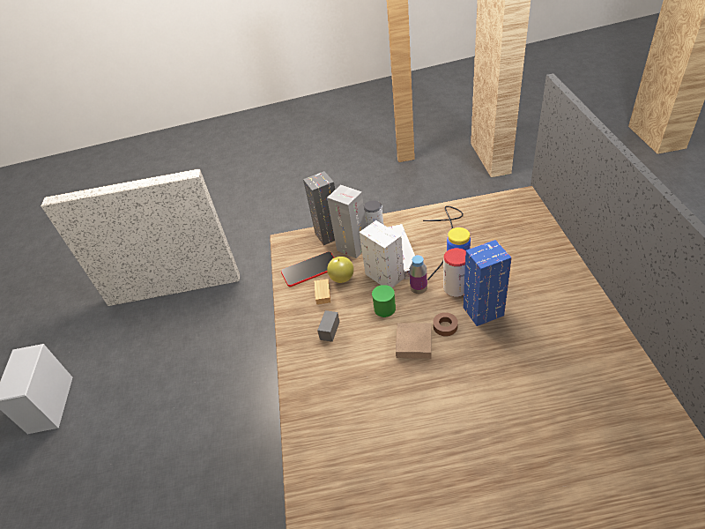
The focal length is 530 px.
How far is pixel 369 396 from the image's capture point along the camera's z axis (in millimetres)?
1220

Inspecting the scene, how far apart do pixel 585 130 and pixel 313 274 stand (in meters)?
0.80

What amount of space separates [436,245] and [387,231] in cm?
23.5

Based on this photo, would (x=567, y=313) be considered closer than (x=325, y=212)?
Yes

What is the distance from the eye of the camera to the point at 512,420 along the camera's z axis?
1136 mm

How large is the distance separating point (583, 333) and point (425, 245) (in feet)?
1.63

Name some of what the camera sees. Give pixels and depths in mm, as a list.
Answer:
- cylinder (383,301): 1340 mm
- box (382,254): 1360 mm

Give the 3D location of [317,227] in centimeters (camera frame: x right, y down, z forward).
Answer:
(-10.4, -11.0, 158.5)

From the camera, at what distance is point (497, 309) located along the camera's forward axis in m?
1.31

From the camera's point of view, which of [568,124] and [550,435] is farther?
[568,124]

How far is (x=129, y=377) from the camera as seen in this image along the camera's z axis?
2.39 metres

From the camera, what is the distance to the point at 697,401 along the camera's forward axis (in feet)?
3.48

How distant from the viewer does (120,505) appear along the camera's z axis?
1.97 meters

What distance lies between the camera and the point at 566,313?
132.2cm

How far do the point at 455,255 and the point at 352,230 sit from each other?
30.2 centimetres

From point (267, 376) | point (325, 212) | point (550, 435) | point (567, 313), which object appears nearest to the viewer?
point (550, 435)

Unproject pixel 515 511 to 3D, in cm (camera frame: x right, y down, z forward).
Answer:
(31.1, 47.0, 100.6)

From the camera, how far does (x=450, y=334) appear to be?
51.69 inches
